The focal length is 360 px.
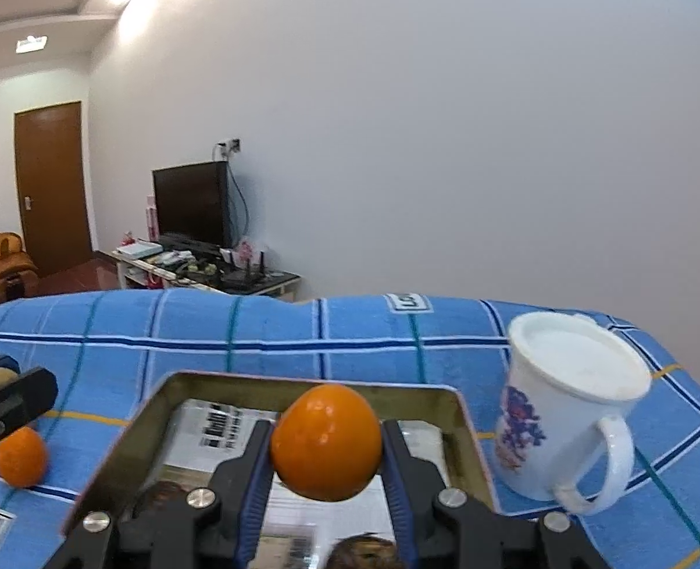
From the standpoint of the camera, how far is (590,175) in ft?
2.78

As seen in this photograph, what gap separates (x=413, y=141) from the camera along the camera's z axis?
3.838ft

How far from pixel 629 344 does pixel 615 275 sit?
80.3 cm

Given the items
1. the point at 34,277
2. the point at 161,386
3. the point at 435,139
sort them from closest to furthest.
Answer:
the point at 161,386, the point at 435,139, the point at 34,277

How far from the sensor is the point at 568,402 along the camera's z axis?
0.15m

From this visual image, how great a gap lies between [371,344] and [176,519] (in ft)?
0.74

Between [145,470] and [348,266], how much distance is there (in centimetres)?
131.2

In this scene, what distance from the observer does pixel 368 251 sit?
139.0cm

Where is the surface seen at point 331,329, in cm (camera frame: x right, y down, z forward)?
(-1.5, 3.5, 28.3)

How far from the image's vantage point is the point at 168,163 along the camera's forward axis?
212.4cm

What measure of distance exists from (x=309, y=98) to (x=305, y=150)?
0.770 feet

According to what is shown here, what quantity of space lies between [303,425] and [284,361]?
0.581 feet

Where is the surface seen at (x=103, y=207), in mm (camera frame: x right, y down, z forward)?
(-2668, -962, 3199)

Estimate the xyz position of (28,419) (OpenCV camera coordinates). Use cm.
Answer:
(-11.7, 4.4, 8.3)

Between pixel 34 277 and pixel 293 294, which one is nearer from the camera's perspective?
pixel 293 294

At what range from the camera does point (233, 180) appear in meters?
1.62

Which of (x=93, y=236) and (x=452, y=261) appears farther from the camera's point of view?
(x=93, y=236)

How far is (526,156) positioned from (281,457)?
1.13 meters

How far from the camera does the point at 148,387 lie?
252 mm

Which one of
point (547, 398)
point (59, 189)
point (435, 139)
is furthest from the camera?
point (59, 189)

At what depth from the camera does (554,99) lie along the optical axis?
84.9 centimetres

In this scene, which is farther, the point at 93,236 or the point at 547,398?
the point at 93,236

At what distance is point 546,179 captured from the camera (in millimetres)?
938
